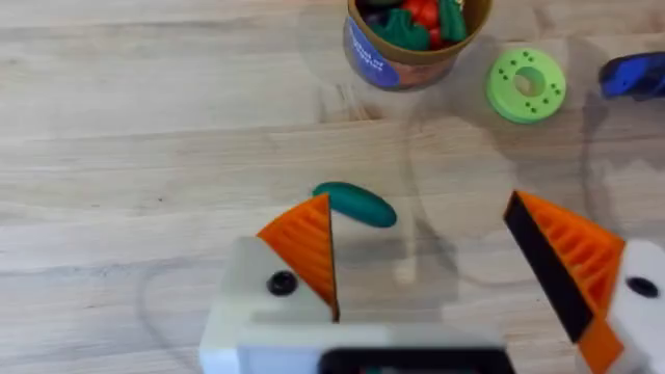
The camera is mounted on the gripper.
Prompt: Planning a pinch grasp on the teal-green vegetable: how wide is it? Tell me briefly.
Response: The estimated width of the teal-green vegetable is 0.033 meters.

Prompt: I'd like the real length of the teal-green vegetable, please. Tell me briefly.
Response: The overall length of the teal-green vegetable works out to 0.090 meters.

